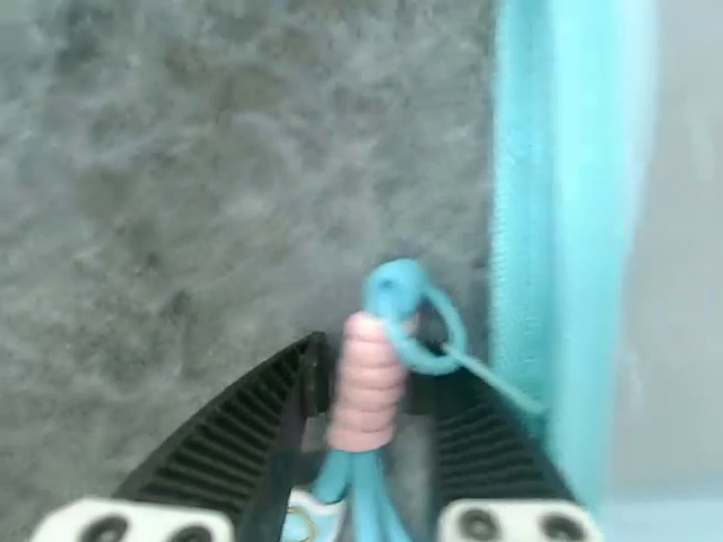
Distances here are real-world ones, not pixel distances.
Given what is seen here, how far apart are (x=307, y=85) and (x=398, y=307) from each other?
0.049m

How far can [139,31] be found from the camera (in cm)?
10.1

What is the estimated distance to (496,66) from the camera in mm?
102

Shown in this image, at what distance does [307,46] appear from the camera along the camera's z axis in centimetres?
10.1

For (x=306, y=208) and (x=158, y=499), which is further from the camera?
(x=306, y=208)

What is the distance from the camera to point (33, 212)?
0.364 feet

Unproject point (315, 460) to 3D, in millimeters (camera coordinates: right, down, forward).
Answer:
(-13, 45, 122)

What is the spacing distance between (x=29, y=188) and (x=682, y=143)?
138mm

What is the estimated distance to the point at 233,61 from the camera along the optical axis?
102 millimetres

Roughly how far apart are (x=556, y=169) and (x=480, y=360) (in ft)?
0.146

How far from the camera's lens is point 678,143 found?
0.106 meters

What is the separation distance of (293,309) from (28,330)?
0.062 m

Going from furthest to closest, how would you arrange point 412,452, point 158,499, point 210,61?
point 412,452 > point 210,61 > point 158,499

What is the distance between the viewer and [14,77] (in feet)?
0.339

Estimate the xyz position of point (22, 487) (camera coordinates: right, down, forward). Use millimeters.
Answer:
(-89, 55, 129)

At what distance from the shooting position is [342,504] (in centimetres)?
12.1

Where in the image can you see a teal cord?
(424,328)

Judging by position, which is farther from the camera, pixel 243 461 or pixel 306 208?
pixel 306 208
